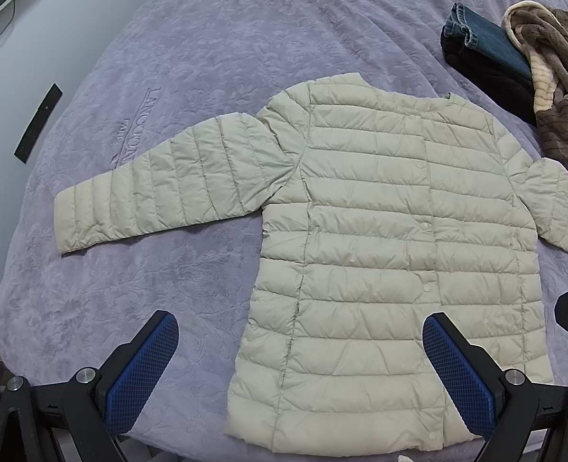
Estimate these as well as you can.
1. How far away does the bed seen at (210, 47) sit from the point where this was shot?
The bed seen at (210, 47) sits about 519 mm away.
2. Looking at this photo, what's the depth of pixel (129, 314)?
About 338 mm from the camera.
3. As seen in the photo, which lies farther from the camera: pixel (441, 328) or pixel (303, 251)?
I'd go with pixel (303, 251).
4. Depth to pixel (522, 226), please.
320 mm, roughly.
5. Checking: how far is pixel (345, 258) from my camera right now?
I'd say 320 mm.
6. Compute the norm of the vector from the bed seen at (210, 47) to pixel (441, 328).
640 mm or so.
7. Can you measure pixel (352, 301) to pixel (471, 206)?
My estimate is 214 mm.
